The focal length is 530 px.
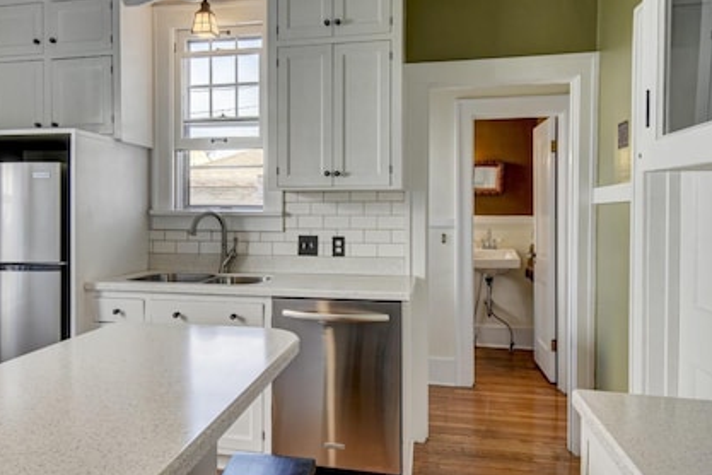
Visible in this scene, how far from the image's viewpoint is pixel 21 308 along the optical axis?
2.69 metres

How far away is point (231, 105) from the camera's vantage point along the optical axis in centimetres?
331

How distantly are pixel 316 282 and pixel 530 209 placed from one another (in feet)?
10.1

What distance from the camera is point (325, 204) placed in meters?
3.17

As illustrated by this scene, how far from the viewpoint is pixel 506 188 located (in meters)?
5.21

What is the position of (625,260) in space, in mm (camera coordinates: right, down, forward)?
(1185, 97, 2440)

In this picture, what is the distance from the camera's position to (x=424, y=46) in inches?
120

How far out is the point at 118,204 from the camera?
9.82 feet

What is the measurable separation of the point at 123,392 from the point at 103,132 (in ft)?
7.50

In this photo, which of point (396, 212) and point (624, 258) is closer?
point (624, 258)

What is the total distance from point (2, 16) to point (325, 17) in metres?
1.99

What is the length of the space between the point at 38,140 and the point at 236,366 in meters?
2.58

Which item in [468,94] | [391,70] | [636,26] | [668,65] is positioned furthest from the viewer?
[468,94]

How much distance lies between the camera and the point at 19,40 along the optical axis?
2985 mm

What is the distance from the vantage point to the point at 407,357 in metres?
2.57

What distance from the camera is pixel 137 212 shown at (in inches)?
126

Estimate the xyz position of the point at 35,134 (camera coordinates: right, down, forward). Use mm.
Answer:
(-1721, -553, 2688)

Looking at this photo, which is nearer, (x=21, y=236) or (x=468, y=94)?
(x=21, y=236)

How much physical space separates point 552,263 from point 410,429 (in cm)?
197

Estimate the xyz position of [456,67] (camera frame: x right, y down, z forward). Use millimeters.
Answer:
(564, -966, 3003)

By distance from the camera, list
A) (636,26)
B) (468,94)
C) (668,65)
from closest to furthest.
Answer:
(668,65)
(636,26)
(468,94)

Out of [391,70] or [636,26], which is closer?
[636,26]

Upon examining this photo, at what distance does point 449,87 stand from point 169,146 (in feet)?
5.81
